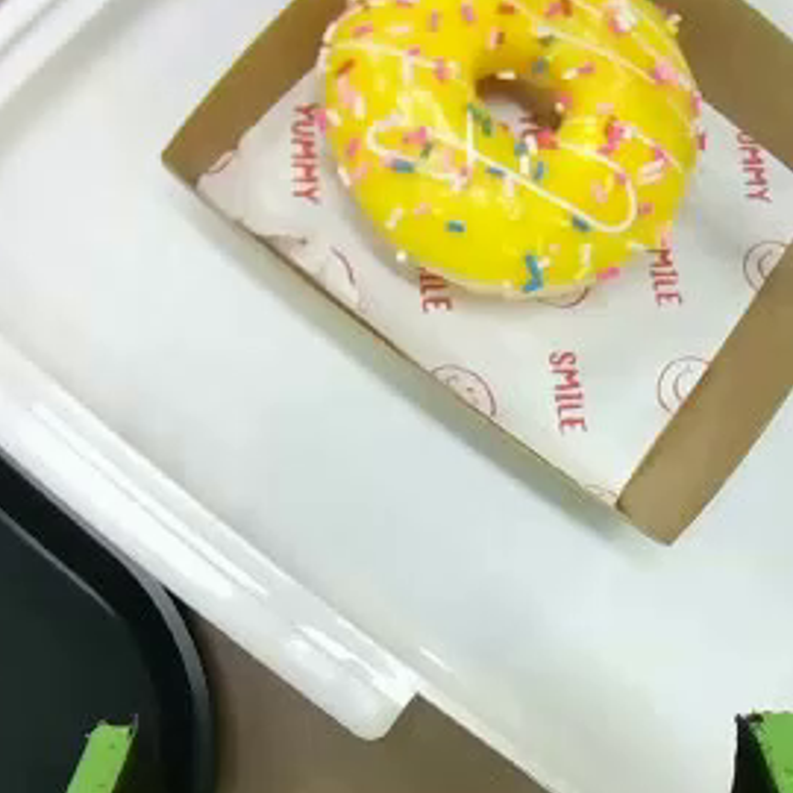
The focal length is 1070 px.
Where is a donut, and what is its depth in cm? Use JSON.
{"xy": [509, 209], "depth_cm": 23.0}
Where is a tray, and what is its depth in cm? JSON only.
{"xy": [380, 559], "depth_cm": 24.3}
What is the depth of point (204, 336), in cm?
24.2
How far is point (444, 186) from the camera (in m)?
0.23
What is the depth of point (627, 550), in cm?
25.8
